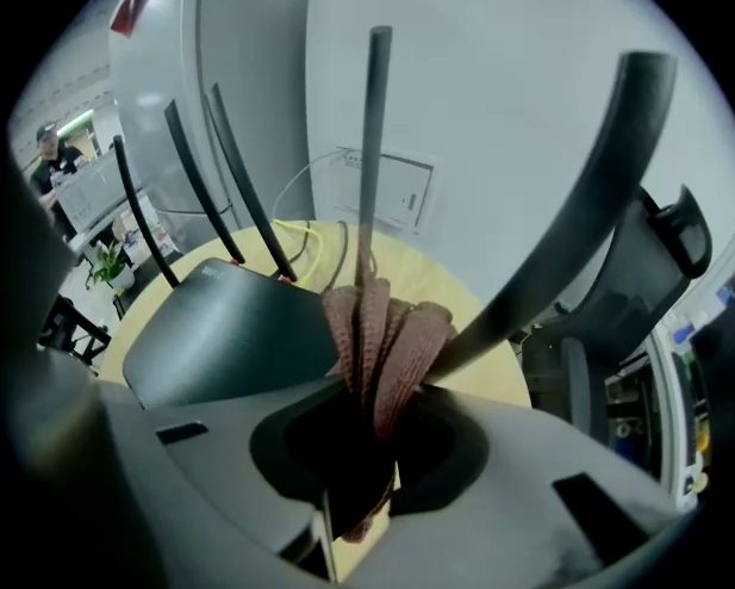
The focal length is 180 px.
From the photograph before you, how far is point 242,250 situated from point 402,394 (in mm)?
314

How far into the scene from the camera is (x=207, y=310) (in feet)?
0.454

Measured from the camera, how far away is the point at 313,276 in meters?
0.227

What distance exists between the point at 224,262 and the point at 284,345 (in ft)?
0.434

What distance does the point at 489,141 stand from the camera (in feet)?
0.880

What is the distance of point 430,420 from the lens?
0.210ft

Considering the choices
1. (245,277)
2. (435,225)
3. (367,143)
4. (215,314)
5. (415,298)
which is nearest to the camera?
(367,143)

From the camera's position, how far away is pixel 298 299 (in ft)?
0.491

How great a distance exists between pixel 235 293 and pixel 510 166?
551 millimetres

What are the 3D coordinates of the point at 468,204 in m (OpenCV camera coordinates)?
(0.264, -0.233, 0.397)

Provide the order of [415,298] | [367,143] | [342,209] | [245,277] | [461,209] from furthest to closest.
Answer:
1. [342,209]
2. [461,209]
3. [415,298]
4. [245,277]
5. [367,143]

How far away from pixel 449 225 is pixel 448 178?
0.134 m

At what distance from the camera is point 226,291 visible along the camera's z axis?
0.151m

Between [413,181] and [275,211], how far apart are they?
0.506 m

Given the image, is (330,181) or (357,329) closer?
(357,329)

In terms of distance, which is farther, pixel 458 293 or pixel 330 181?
pixel 330 181

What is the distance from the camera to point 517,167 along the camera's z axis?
27.5cm

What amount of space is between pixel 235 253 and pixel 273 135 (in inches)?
22.54

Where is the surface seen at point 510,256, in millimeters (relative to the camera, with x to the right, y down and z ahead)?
(420, -108, 435)

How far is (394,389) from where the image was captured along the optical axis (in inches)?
3.23

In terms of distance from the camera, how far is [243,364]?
116 mm

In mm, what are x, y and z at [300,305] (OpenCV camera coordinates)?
(-56, 10, 146)
